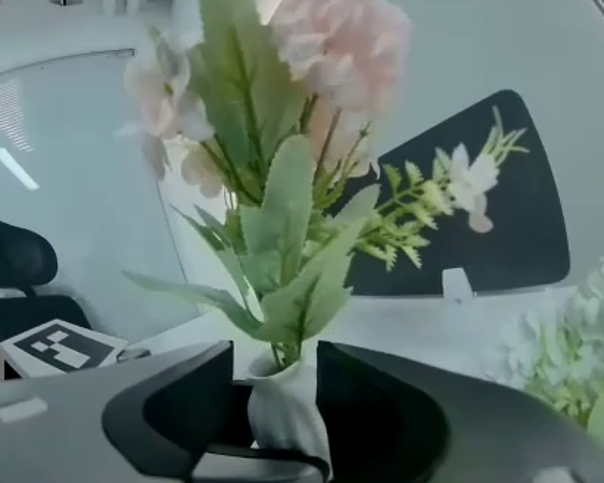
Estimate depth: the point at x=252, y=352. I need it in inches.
15.7 inches from the camera.
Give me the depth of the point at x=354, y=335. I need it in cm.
The point at x=354, y=335 sits about 34.9 centimeters away.
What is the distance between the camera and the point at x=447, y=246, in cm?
The camera is 29.8 centimeters from the point at x=447, y=246.
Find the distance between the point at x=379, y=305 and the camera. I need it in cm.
About 42.4 centimeters.
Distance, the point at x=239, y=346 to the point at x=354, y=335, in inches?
Best guess: 9.8 inches.
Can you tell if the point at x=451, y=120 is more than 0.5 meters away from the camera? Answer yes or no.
no
